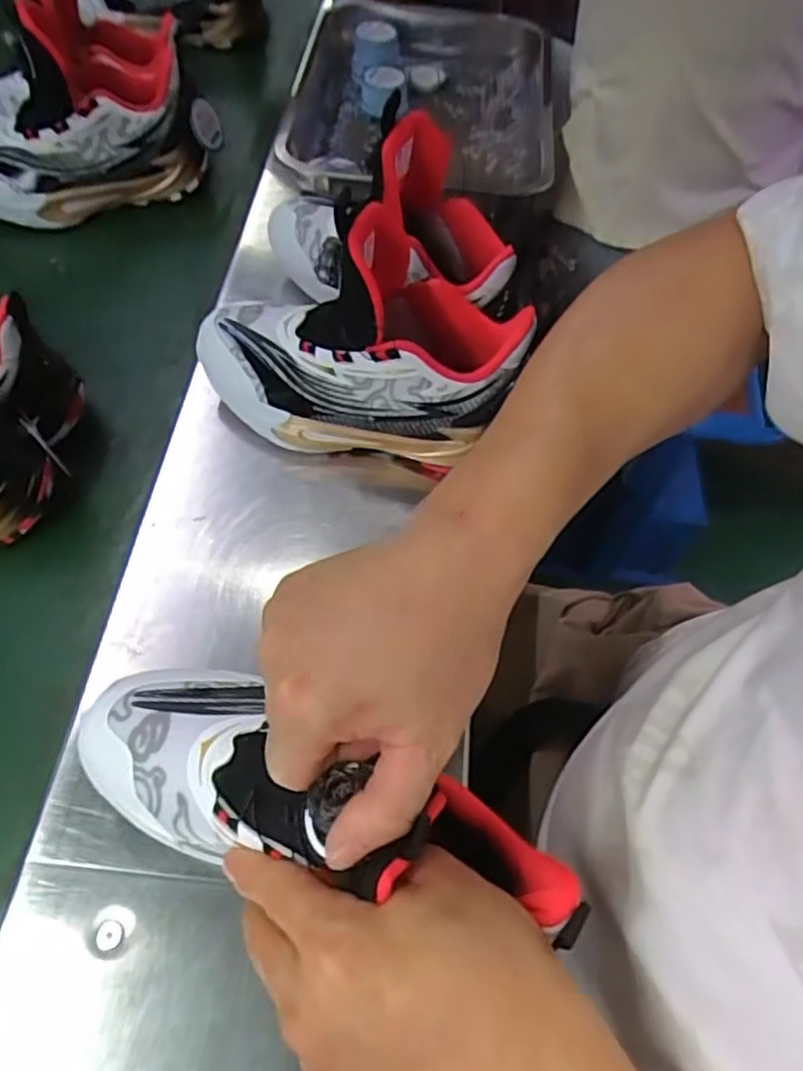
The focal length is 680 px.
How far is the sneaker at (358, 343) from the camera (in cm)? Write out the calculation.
Edge pixels: (211, 311), (448, 469)
Physical size parallel to the image plane ≈ 19.8 cm
Size in the image = √((448 - 211)² + (469 - 311)²) = 285 px
Distance = focal length × physical size / size in the image = 680 × 19.8 / 285 = 47.2 cm
